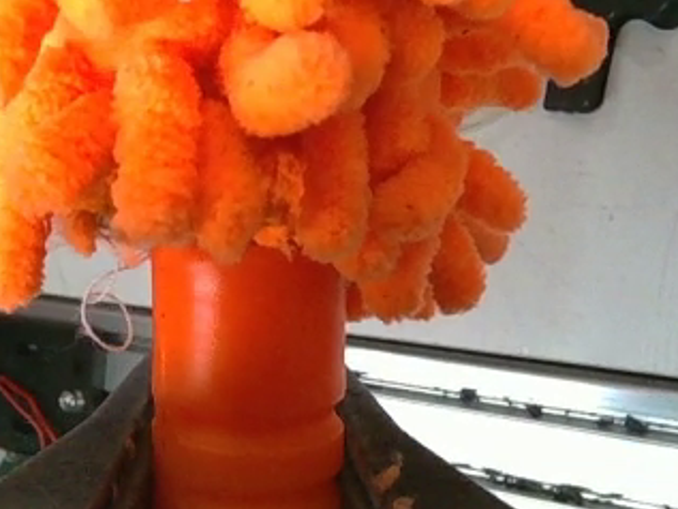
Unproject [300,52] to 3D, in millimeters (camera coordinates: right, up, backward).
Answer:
(-4, 19, -82)

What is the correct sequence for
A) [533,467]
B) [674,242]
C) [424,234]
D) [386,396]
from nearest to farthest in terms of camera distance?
[424,234] → [674,242] → [533,467] → [386,396]

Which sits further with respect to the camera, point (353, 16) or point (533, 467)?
point (533, 467)

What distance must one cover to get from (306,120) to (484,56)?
3.0 centimetres

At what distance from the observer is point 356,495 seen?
92 mm

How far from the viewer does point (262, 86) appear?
83mm

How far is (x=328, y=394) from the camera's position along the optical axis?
108 millimetres

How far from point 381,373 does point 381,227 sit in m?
0.27

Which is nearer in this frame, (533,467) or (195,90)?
(195,90)

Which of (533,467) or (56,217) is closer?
(56,217)

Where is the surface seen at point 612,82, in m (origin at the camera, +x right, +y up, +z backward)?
(0.098, 0.062, -0.318)

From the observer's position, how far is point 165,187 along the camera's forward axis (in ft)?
0.27

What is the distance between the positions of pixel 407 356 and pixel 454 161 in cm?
25.6

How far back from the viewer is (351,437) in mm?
107

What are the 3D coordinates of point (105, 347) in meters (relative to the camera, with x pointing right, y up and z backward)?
(-0.115, -0.046, -0.406)

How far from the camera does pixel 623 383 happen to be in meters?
0.32

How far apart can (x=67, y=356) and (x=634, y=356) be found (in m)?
0.26

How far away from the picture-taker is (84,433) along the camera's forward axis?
10.4cm

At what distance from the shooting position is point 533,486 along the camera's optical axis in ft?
1.08

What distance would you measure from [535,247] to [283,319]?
24.0cm

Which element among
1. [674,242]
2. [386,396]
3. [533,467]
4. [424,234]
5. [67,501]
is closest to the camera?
[67,501]

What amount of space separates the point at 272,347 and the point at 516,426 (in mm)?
249

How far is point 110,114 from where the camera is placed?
8.5 cm
